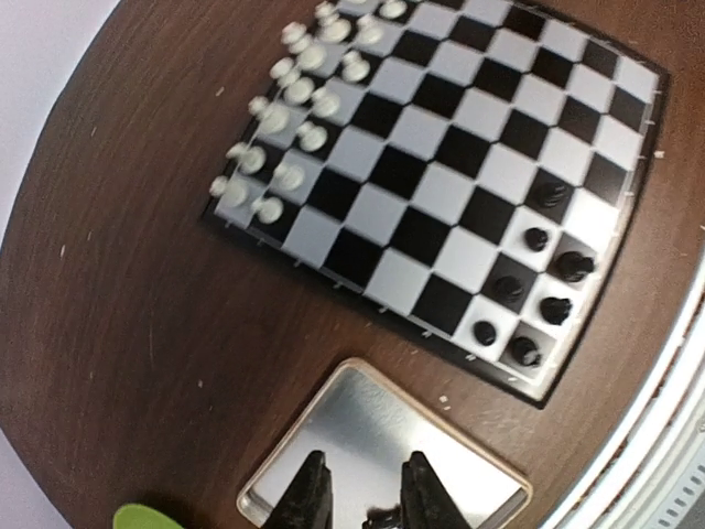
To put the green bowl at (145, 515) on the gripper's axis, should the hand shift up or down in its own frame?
down
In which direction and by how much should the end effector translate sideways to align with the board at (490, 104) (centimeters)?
right: 8 centimeters
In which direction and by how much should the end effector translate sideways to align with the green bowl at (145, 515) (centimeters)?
left: 22 centimeters
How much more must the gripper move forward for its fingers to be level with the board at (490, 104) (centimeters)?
~19 centimeters
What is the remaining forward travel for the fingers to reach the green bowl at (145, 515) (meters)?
~0.09 meters
